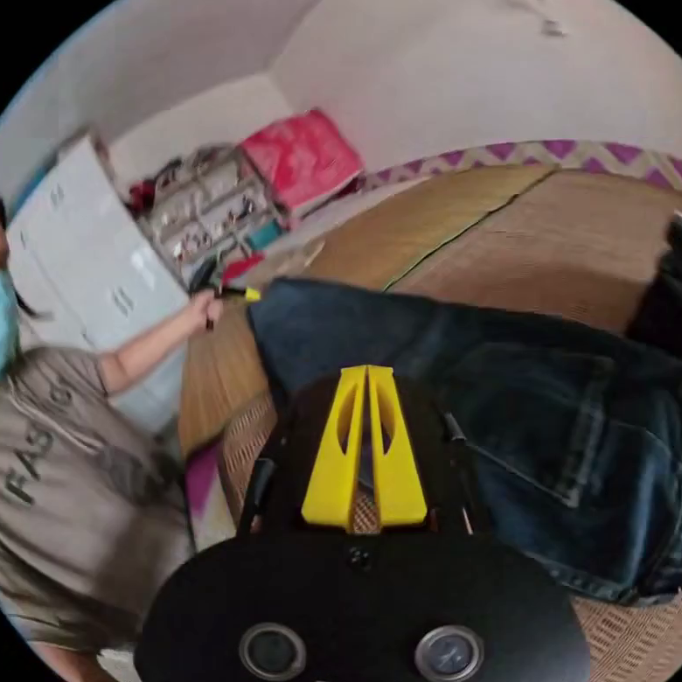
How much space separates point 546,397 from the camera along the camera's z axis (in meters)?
0.187

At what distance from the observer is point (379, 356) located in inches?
15.24

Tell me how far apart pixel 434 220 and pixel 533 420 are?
2.704 feet

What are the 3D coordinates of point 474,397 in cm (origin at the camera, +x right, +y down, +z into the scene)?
(14.6, 6.0, 24.3)

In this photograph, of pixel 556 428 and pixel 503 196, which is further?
pixel 503 196

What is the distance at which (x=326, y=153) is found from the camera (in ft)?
7.522

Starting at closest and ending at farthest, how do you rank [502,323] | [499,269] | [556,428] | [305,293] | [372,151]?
[556,428], [502,323], [499,269], [305,293], [372,151]

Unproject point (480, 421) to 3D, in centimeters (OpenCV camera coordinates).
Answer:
(14.0, 7.9, 21.7)

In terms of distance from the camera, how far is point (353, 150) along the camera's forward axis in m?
2.313

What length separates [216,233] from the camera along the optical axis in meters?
2.596

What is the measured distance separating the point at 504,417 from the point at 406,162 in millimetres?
2544

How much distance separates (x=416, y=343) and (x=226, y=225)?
117.11 inches

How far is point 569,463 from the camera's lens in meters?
0.131

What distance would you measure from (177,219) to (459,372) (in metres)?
3.295

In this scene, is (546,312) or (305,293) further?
(305,293)

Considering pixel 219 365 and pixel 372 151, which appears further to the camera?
pixel 372 151

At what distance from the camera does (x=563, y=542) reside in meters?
0.097

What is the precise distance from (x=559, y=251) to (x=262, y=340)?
2.442ft

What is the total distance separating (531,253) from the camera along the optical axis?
1.436ft

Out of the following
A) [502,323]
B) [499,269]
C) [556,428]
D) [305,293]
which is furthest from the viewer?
[305,293]

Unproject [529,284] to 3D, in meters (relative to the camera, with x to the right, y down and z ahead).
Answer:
(0.337, -0.113, 0.369)

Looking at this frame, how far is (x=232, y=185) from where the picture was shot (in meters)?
2.456

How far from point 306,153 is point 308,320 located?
2578 mm
